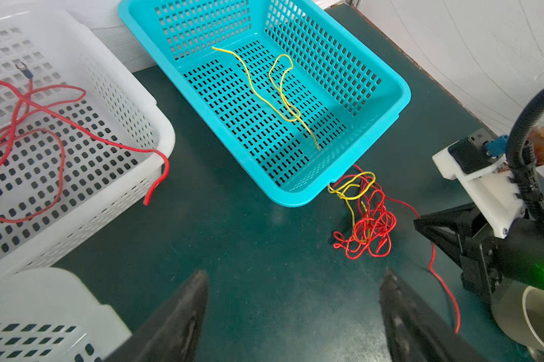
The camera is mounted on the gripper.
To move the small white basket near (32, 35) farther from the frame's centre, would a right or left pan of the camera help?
right
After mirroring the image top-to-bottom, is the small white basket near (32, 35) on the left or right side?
left
